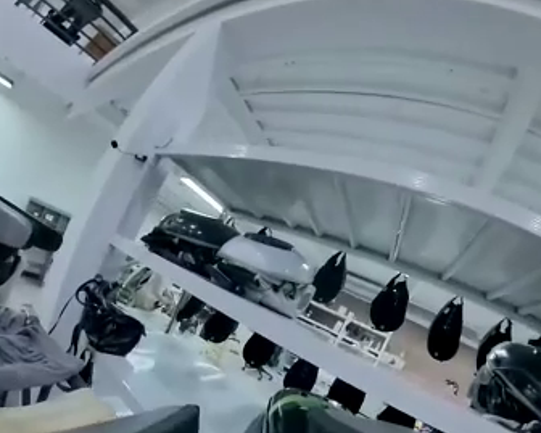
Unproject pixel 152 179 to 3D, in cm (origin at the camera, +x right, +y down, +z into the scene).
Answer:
(-53.3, -18.9, 107.8)

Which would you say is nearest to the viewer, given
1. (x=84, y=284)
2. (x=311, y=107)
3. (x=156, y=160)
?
(x=84, y=284)

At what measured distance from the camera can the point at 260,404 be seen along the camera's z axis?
0.867 metres

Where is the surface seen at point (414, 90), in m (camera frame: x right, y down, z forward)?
(0.860, -0.806, 1.391)

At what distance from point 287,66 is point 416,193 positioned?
1.568 meters

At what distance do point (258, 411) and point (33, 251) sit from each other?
450.3 cm

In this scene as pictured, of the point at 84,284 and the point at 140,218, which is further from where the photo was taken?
the point at 140,218

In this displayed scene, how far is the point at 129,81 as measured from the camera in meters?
2.042

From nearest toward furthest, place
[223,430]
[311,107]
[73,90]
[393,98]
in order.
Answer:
[223,430] < [393,98] < [311,107] < [73,90]

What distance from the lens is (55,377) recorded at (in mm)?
254

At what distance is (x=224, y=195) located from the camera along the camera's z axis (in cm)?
132.9

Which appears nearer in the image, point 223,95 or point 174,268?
point 174,268

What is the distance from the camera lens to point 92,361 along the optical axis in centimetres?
66.3

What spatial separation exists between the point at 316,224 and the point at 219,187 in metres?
0.501

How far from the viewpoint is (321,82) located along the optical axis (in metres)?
1.716

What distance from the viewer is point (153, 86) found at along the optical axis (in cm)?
117.8

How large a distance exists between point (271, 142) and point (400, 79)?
4.799ft

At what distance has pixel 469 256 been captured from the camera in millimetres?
662

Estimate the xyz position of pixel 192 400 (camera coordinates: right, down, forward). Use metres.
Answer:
(-0.283, 0.640, 0.676)

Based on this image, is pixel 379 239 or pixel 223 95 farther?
pixel 223 95

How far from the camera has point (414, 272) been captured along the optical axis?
37.58 inches

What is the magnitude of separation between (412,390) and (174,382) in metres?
0.839

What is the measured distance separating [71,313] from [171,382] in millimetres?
540
